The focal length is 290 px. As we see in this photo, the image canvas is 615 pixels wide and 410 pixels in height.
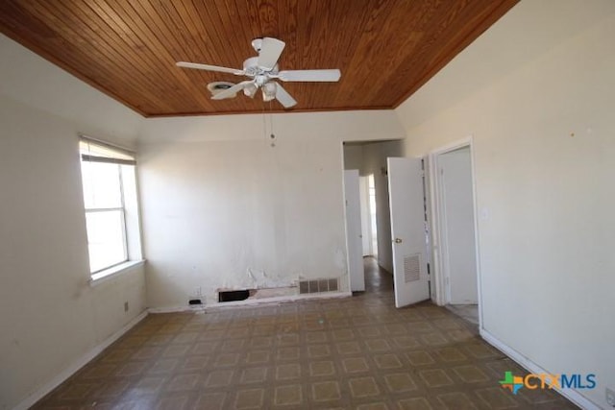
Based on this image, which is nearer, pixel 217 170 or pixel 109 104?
pixel 109 104

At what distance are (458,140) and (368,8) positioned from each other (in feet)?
6.10

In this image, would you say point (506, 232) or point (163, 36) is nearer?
point (163, 36)

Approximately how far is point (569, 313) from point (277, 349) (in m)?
2.45

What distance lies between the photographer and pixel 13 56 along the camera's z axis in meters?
2.01

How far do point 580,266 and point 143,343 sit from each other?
4059 millimetres

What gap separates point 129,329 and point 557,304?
4.40m

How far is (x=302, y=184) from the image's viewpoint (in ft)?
14.2

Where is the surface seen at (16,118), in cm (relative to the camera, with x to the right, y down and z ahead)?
(-232, -69, 229)

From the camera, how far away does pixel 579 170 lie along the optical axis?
1840 millimetres

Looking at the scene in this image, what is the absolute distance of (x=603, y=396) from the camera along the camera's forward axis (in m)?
1.77

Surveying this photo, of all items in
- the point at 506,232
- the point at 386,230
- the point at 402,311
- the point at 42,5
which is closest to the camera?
the point at 42,5

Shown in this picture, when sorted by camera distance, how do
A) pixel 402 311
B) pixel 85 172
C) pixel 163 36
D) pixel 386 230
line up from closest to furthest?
pixel 163 36 → pixel 85 172 → pixel 402 311 → pixel 386 230

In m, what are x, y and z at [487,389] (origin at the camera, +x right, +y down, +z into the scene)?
(1.38, 1.41, 2.18)

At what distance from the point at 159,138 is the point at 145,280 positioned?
205 cm

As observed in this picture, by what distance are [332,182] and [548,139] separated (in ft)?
8.72

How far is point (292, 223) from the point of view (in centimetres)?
431

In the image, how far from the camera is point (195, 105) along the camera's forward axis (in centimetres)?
356

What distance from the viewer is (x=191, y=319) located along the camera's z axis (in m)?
3.85

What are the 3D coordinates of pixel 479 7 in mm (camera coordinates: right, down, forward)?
(1139, -1314, 1897)

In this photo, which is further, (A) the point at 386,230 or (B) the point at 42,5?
(A) the point at 386,230

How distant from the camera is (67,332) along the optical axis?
2639 mm

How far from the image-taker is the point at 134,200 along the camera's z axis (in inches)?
157
